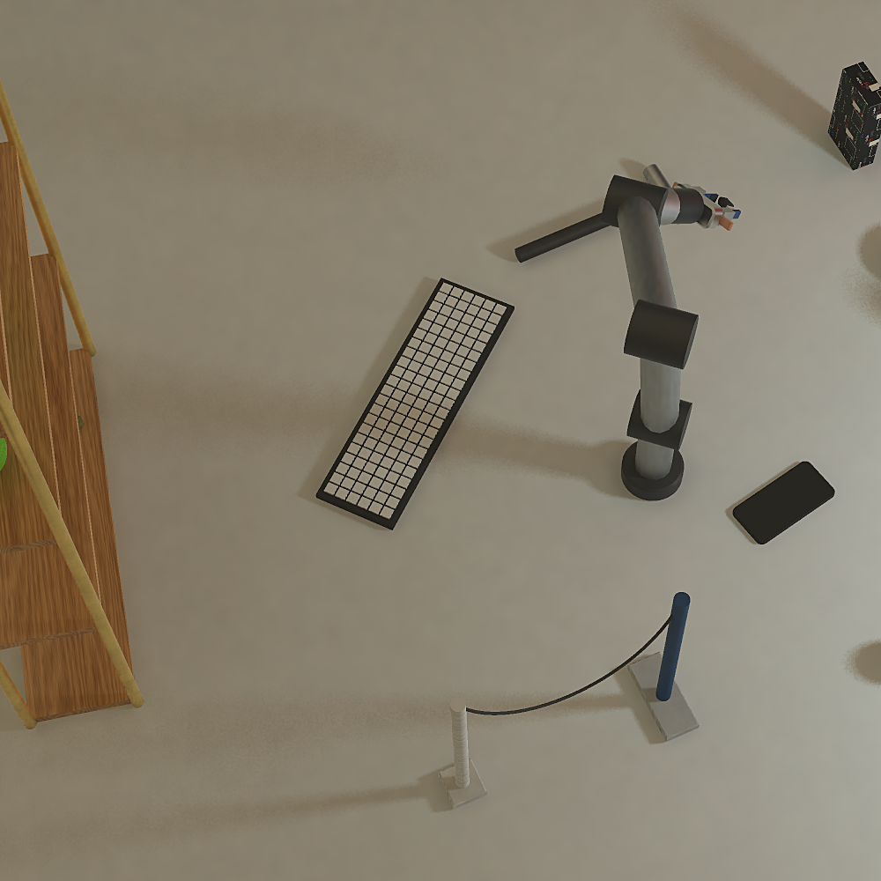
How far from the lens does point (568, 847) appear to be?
268.1cm

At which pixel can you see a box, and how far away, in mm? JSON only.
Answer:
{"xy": [856, 115], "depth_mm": 3128}

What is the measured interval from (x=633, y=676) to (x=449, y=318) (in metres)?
0.66

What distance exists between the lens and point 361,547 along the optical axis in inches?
114.62

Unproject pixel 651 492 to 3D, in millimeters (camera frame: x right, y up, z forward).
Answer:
(316, -79, 2908)

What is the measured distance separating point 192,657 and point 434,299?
2.298 ft

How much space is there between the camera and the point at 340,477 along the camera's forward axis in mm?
2950

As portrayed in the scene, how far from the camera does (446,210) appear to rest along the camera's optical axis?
10.511 ft

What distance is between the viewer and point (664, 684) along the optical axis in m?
2.71

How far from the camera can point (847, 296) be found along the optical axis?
3101 mm

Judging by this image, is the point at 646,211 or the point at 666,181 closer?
the point at 646,211

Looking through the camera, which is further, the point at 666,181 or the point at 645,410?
the point at 666,181

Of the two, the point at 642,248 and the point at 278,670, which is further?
the point at 278,670

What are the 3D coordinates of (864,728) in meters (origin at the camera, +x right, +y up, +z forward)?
(0.602, -0.408, 2.753)

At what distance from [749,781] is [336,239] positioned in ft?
3.64

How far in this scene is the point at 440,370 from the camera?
3.04 metres

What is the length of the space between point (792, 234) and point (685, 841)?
1037mm

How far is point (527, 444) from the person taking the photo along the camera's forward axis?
2.99 meters
